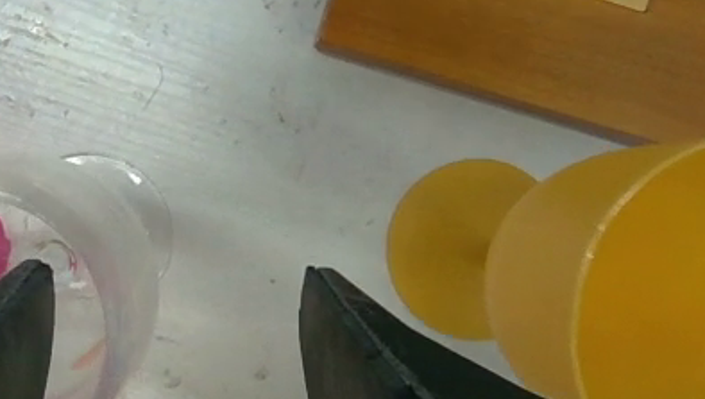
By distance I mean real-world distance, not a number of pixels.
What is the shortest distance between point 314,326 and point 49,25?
22.4 cm

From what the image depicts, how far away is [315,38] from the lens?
321 millimetres

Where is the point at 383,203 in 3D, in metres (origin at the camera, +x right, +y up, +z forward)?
(0.011, -0.001, 0.332)

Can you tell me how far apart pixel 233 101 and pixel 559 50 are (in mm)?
129

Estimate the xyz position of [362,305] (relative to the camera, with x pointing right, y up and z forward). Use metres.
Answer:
(0.001, -0.016, 0.119)

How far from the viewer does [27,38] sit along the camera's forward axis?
298mm

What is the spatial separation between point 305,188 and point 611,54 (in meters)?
0.13

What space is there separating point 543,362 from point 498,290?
32mm

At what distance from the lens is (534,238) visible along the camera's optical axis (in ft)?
0.66

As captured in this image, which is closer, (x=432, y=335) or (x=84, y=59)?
(x=84, y=59)

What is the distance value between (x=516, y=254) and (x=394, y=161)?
12.6 centimetres

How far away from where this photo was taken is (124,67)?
30.6 centimetres

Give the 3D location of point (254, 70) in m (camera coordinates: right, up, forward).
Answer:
(-0.040, 0.053, 0.317)

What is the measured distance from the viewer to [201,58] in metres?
0.31

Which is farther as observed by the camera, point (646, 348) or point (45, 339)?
point (646, 348)

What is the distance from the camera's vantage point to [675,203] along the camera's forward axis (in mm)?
200

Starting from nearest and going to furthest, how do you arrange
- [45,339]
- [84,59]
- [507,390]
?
[507,390] < [45,339] < [84,59]

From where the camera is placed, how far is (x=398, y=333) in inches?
4.16

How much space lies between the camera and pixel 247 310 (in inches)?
12.74

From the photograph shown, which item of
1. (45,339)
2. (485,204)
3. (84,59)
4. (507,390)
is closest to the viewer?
(507,390)

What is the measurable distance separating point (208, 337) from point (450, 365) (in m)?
0.24

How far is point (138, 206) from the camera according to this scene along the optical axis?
12.26 inches

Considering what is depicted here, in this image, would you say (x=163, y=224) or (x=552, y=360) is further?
(x=163, y=224)
